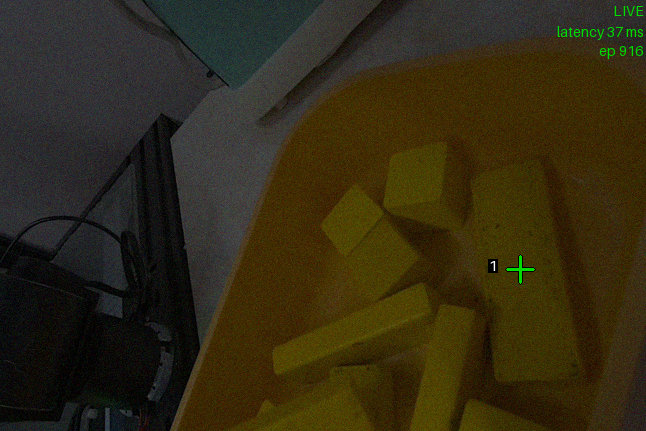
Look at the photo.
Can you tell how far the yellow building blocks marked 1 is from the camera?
about 17.1 cm
